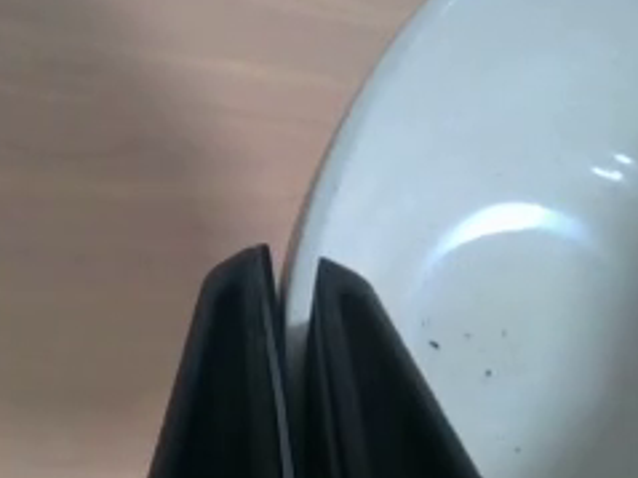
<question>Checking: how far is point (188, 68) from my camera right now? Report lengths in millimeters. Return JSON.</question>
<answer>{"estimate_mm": 270}</answer>
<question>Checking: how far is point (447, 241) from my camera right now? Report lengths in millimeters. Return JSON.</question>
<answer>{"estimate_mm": 165}</answer>
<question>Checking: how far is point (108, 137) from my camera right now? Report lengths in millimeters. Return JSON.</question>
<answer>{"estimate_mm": 242}</answer>
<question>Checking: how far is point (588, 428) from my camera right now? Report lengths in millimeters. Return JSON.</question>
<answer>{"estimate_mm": 175}</answer>
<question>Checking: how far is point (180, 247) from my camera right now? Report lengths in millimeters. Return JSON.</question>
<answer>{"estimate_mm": 238}</answer>
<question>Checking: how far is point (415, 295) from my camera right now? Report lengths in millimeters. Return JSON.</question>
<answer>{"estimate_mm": 162}</answer>
